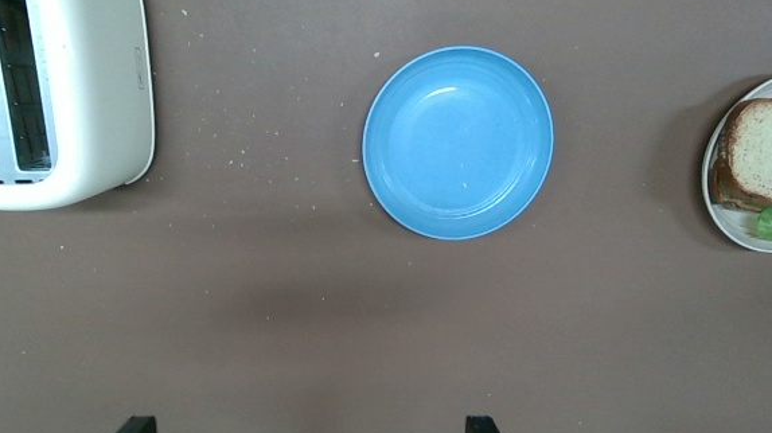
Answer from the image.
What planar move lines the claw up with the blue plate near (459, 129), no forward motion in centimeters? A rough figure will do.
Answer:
13 centimeters right / 13 centimeters up
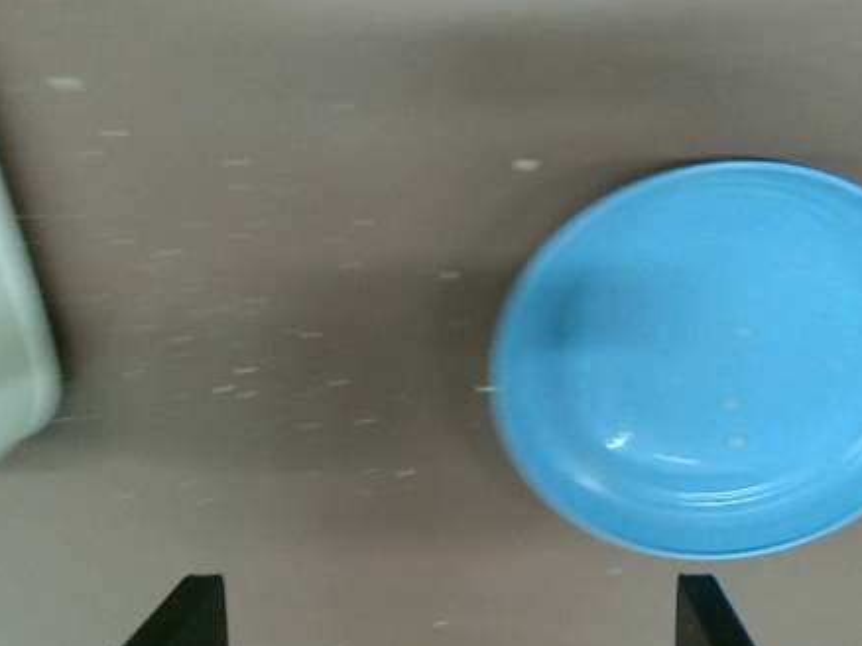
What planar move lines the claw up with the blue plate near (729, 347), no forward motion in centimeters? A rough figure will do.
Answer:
11 centimeters right / 3 centimeters up
